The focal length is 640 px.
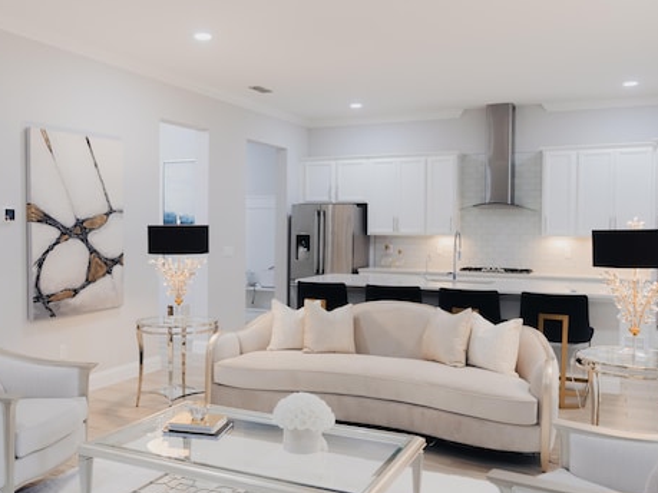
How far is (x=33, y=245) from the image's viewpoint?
4727 mm

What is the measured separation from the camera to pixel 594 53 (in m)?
5.58

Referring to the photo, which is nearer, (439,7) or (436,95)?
(439,7)

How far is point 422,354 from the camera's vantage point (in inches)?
184

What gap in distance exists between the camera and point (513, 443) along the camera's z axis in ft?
12.4

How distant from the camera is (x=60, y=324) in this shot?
5.08 meters

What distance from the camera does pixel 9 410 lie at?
2.90 metres

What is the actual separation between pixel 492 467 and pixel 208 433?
1.78m

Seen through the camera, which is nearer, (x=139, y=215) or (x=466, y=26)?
(x=466, y=26)

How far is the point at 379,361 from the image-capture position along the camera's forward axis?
14.8 ft

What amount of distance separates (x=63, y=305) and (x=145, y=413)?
1.10 metres

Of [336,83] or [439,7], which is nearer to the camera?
[439,7]

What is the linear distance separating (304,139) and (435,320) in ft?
16.7

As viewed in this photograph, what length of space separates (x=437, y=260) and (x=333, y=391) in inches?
175

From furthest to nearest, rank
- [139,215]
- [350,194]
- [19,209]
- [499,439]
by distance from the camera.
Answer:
[350,194] > [139,215] > [19,209] > [499,439]

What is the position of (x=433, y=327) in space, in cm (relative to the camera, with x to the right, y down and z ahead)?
(74, 58, 461)

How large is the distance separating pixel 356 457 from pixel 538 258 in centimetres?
575

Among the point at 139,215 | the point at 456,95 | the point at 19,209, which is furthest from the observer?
the point at 456,95

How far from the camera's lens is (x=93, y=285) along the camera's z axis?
5.28 metres

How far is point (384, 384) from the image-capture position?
422cm

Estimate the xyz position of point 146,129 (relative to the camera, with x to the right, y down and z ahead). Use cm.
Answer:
(-171, -110, 594)

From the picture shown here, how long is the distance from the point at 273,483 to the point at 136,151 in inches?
160

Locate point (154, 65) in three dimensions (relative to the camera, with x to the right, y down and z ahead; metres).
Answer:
(-1.62, -1.68, 5.86)
